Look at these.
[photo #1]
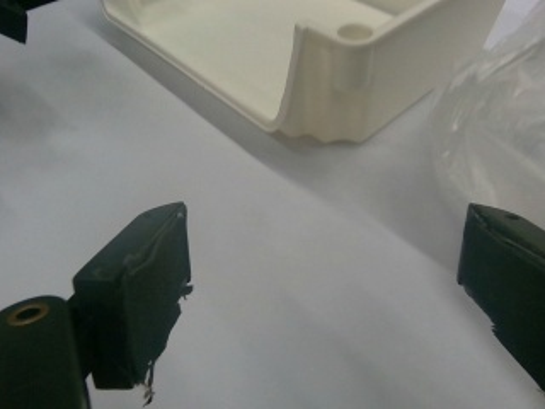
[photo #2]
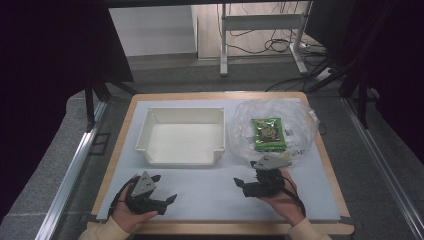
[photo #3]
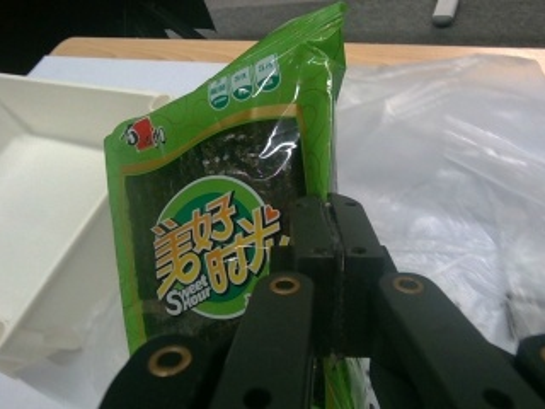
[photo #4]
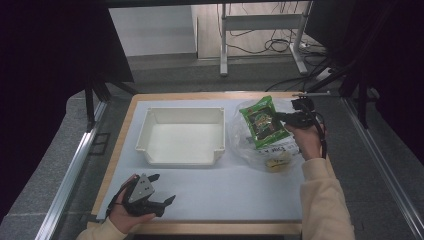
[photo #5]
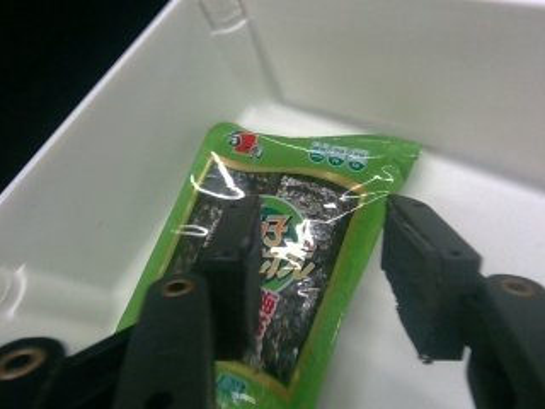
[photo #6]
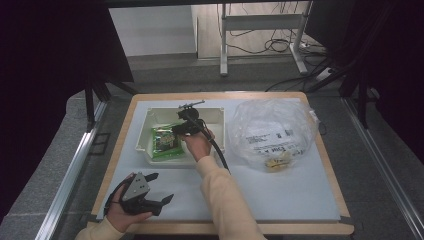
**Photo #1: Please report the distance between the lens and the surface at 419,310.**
7 inches

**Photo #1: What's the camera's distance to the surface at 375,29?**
6 inches

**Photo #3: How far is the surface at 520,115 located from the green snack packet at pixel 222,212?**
7 inches

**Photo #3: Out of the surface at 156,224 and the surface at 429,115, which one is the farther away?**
The surface at 429,115

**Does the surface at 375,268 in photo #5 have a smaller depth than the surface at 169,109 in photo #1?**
Yes

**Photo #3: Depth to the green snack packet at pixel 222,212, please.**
5 inches

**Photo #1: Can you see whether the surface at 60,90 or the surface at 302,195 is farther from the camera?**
The surface at 60,90

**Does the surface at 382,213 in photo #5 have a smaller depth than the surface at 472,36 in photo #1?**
Yes

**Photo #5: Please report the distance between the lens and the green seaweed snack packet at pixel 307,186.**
7 inches

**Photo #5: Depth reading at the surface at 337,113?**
8 inches

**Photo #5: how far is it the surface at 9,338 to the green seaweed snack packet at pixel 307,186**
5 inches

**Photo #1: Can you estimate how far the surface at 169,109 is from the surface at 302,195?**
5 inches

